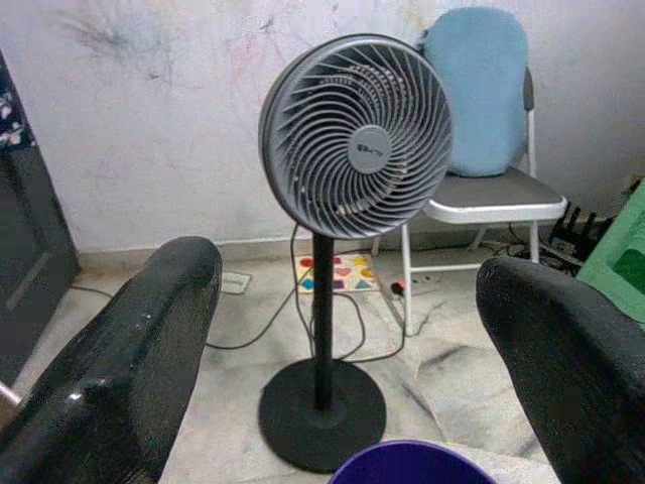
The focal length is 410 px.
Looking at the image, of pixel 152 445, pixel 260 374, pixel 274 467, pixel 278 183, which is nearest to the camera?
pixel 152 445

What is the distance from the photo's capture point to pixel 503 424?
0.900 m

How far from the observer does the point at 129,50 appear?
3.361 feet

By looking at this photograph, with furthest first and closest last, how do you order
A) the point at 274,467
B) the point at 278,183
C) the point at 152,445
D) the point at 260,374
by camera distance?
the point at 260,374
the point at 274,467
the point at 278,183
the point at 152,445

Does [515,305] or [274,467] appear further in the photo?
[274,467]

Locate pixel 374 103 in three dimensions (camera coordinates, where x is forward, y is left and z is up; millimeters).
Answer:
(488, -60, 168)

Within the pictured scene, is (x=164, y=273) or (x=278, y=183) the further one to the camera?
(x=278, y=183)

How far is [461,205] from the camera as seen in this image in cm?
96.6

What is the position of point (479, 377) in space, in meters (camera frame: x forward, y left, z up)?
(0.997, -0.378, -0.327)

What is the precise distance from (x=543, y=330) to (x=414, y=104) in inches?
18.87

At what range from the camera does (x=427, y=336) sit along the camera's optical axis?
3.620 feet

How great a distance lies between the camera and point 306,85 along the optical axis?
0.453 meters

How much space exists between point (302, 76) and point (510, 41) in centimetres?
87.5

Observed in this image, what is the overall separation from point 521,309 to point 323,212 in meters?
0.445

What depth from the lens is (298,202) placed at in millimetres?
505

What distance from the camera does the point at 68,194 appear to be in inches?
46.24

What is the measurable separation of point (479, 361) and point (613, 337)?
1.075 meters

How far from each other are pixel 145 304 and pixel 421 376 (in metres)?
1.015

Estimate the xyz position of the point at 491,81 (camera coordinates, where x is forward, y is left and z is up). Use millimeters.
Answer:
(1068, -438, 427)

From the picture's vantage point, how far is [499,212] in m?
0.964

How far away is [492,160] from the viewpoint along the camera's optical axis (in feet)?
3.637

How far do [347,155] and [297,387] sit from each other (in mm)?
628

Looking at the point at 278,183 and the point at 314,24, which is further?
the point at 314,24
